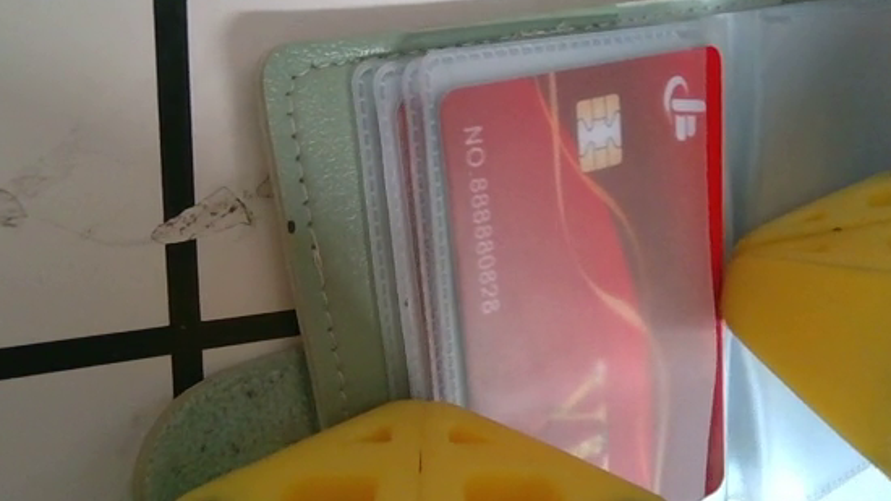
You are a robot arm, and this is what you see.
For the fingertips to be even with the red credit card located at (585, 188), the arm must advance 0.020 m.
Lining the jaws up with the sage green card holder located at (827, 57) requires a translation of 0.080 m to the right and 0.042 m up.
From where the picture was taken, the sage green card holder is about 0.124 m away.
